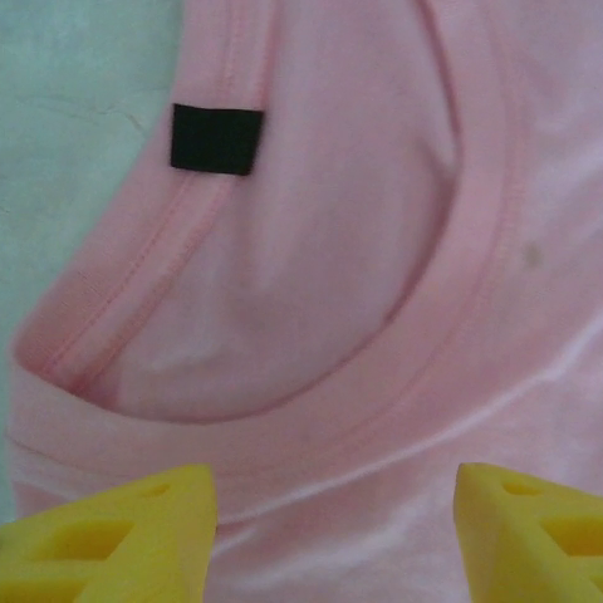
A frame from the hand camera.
After mirroring the image top-to-bottom, which would appear higher, the black tag at 216,138 or the collar? Answer: the collar
Would sliding the black tag at 216,138 a little leftward in the image bring it nearer to the collar? Answer: no
Which vertical edge of the picture, left or right, is furthest from the collar? Answer: left
Treated as a south-up map, would the black tag at 216,138 lie to the north of the collar? Answer: no
